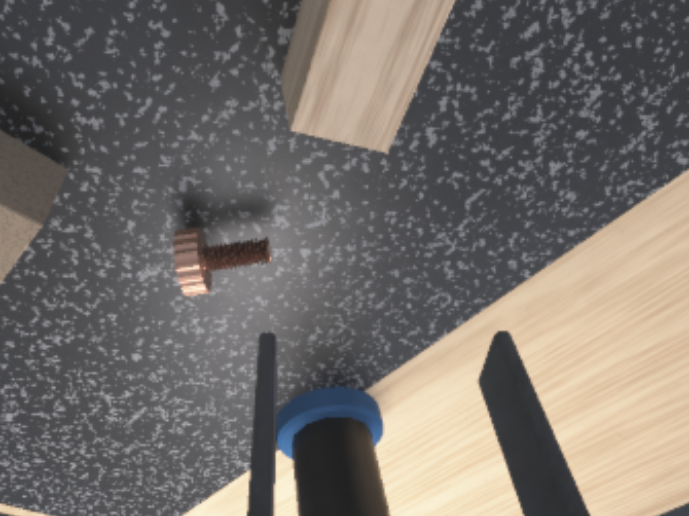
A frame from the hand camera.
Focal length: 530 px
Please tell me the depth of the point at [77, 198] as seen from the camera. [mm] Roughly 277 millimetres.
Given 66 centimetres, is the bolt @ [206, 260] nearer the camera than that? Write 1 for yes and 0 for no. 1
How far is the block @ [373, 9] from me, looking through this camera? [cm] Looks like 18.9 centimetres.
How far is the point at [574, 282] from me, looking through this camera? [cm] It's roughly 39.0 centimetres from the lens.
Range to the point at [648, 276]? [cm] About 39.9 centimetres.
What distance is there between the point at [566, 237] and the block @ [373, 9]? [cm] My estimate is 23.0 centimetres.
